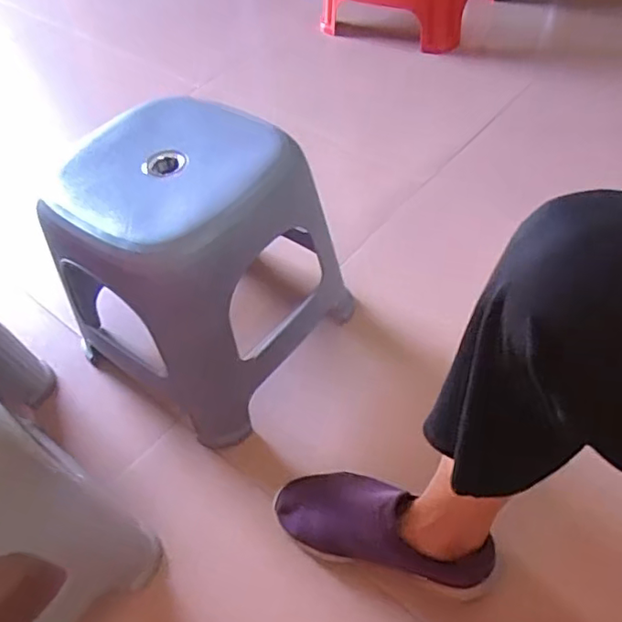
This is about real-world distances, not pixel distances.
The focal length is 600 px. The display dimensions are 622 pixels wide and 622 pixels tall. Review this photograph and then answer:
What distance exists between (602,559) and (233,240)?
0.512m

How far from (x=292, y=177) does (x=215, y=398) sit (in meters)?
0.274

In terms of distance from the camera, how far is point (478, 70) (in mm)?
1407

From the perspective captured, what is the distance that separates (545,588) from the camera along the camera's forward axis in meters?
0.622

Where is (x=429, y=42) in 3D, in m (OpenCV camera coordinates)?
(0.273, -0.619, 1.374)

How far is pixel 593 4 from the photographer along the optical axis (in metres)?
1.478

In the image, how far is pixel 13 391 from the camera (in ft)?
2.555

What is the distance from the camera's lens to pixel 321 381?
87.3cm

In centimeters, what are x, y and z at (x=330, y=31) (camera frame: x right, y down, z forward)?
(4.8, -68.4, 146.0)

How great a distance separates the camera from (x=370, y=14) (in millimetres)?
1369

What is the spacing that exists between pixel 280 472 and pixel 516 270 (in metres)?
0.491

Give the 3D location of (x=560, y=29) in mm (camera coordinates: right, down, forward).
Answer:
(584, -659, 1397)

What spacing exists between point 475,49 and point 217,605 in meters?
1.285

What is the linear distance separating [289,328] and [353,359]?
5.85 inches

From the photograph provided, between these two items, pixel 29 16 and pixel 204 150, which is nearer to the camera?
pixel 204 150

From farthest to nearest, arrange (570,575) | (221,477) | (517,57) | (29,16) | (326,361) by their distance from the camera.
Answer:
(29,16) > (517,57) > (326,361) > (221,477) > (570,575)

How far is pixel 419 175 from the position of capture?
113.0 cm

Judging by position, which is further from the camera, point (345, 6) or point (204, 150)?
point (345, 6)

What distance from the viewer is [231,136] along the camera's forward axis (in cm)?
66.9

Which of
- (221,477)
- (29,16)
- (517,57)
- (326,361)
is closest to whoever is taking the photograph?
(221,477)

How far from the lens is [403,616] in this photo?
622mm

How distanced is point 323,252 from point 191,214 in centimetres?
18.3

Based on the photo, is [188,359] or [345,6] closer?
[188,359]
